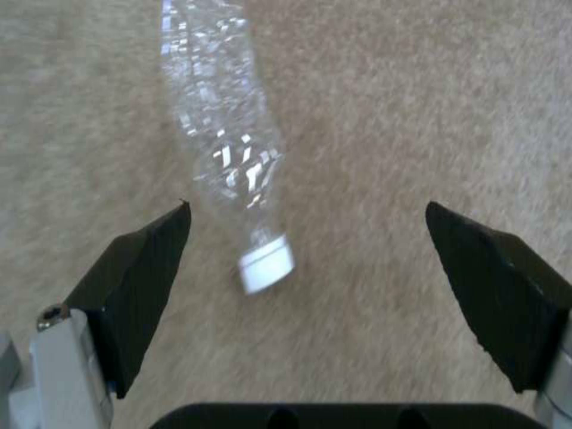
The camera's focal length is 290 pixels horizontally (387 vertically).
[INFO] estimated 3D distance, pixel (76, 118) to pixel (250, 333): 17 centimetres
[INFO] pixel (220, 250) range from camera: 19 centimetres
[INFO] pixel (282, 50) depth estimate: 23 centimetres
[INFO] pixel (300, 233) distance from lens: 20 centimetres
